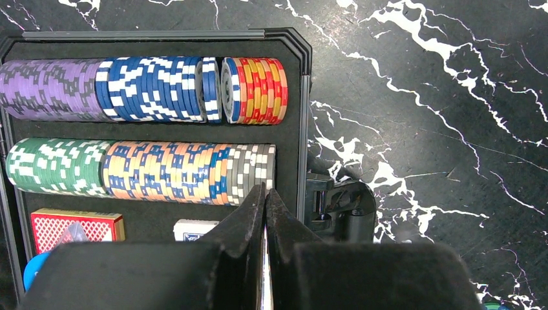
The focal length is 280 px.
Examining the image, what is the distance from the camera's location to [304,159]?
171 millimetres

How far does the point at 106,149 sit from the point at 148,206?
46 mm

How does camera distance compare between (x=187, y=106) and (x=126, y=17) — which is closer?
(x=187, y=106)

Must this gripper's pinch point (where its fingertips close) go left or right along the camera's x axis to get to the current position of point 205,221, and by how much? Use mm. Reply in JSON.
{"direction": "left", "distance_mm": 40}

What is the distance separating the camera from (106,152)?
0.172m

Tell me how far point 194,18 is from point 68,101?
0.350 ft

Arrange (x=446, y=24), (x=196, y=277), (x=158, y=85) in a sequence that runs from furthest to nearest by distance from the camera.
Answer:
1. (x=446, y=24)
2. (x=158, y=85)
3. (x=196, y=277)

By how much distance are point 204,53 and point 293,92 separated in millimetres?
58

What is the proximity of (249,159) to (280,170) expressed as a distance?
2.2 cm

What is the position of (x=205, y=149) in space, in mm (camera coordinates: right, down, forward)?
(-38, -5, 169)

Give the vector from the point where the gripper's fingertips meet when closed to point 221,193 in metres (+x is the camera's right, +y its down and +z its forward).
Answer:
(-0.025, 0.003, 0.016)

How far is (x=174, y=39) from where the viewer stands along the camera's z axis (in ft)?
0.540

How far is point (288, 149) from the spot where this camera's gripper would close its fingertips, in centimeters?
3.5

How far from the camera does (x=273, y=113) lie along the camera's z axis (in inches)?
6.34

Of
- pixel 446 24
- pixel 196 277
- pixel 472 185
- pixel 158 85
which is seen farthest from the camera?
pixel 472 185

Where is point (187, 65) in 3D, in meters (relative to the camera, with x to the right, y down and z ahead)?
(-0.045, -0.052, 0.156)

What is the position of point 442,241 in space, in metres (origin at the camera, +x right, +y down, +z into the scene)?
(0.141, 0.068, 0.225)

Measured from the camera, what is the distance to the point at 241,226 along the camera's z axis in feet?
0.293

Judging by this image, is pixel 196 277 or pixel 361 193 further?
pixel 361 193

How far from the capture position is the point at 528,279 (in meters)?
0.224

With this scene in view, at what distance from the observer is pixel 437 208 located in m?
0.220

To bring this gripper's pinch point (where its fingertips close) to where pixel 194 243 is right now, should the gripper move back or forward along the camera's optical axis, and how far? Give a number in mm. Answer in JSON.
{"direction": "back", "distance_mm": 116}

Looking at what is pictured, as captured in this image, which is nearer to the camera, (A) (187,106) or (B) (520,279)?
(A) (187,106)

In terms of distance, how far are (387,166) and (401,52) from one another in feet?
0.278

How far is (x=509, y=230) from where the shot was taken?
21.7cm

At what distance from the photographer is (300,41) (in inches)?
6.26

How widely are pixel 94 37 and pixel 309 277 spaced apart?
0.197m
